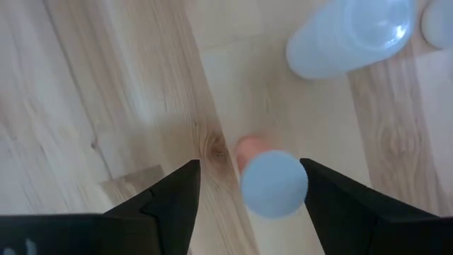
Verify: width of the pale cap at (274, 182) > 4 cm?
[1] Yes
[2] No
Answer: [2] No
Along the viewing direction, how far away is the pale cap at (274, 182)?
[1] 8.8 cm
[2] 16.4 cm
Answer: [1] 8.8 cm
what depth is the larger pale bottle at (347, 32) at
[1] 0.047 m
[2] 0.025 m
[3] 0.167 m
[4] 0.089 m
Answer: [4] 0.089 m
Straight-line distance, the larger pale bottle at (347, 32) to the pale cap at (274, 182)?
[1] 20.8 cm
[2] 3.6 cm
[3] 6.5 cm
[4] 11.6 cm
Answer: [3] 6.5 cm
